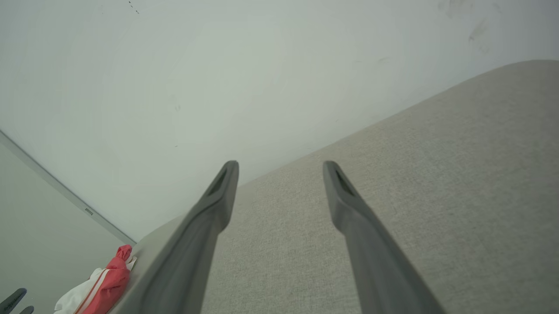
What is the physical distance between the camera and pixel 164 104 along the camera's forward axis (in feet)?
2.133

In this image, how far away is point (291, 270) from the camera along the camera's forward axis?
258 millimetres

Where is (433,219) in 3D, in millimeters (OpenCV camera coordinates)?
(158, 66, 212)

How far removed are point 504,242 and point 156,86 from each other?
76.7 cm

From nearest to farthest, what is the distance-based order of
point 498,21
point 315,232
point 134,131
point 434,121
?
point 315,232 < point 434,121 < point 498,21 < point 134,131

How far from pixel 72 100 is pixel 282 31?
0.723 metres

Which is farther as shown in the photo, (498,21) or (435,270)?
(498,21)

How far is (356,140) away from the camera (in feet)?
1.374

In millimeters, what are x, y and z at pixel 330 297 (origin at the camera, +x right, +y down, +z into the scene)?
(52, 143, 210)

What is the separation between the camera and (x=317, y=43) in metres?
0.522

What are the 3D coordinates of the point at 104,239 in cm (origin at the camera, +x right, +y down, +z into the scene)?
(-80.1, 38.9, 94.7)

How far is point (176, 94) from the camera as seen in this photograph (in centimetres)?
63.0

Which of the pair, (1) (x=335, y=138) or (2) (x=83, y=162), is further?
(2) (x=83, y=162)

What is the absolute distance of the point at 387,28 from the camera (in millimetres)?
487

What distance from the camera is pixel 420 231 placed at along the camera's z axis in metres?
0.209

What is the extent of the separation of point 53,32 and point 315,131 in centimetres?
81.2

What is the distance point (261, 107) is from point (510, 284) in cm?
57.3

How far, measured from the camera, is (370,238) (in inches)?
2.67

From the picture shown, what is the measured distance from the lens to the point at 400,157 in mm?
306

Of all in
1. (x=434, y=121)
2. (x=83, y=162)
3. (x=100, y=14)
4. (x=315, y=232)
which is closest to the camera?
(x=315, y=232)

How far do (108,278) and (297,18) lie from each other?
715 millimetres

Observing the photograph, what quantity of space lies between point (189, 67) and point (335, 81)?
1.313 ft
